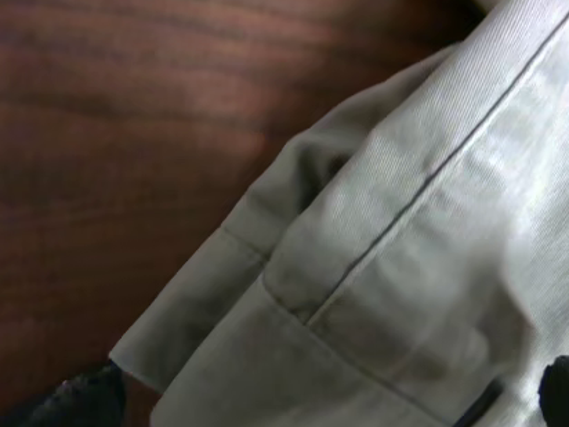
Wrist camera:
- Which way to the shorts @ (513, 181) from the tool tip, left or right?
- right
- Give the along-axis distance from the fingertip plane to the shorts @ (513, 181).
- about 0.6 centimeters
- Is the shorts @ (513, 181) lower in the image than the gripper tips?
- no
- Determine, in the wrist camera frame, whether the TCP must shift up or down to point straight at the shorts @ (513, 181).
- up
